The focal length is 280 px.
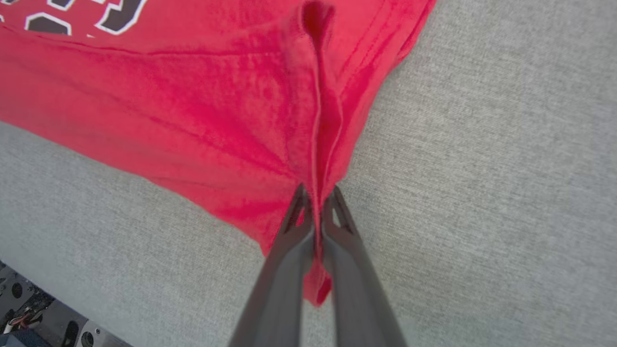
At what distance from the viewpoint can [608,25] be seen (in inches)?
4.70

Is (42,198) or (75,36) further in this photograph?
(42,198)

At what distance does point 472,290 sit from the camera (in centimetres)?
13.0

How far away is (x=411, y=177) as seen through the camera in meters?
0.133

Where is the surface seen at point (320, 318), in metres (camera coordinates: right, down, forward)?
(0.006, 0.073, 0.145)

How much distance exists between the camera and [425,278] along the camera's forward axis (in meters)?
0.134

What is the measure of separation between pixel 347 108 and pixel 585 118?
0.106 metres

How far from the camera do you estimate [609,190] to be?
4.71 inches

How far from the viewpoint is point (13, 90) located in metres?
0.161

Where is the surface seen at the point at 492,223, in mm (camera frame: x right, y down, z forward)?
(84, 23, 128)

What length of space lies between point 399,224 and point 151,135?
0.133 metres

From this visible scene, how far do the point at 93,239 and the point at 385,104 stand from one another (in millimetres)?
192

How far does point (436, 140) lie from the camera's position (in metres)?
0.131

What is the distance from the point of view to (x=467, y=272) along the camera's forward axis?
13.0cm

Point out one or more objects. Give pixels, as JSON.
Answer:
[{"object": "ridge", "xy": [320, 102]}]

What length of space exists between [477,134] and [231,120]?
11.6cm

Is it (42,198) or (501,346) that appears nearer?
(501,346)

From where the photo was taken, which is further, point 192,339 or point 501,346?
point 192,339
